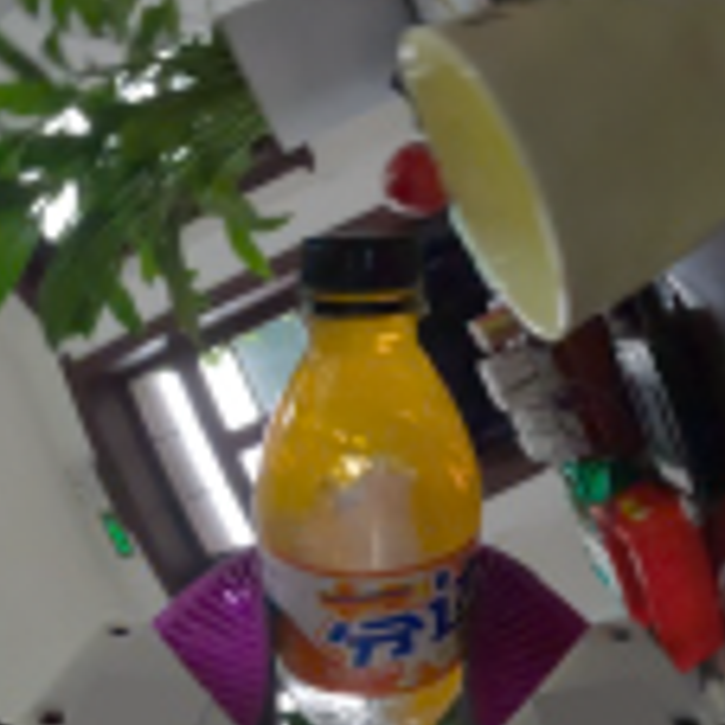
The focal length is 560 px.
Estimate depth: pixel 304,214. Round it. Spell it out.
Thirteen feet.
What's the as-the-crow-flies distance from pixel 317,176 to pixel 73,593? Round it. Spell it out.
Twelve feet.
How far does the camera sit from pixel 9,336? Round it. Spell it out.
Thirteen feet.
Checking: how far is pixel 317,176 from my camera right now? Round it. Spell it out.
Thirteen feet.
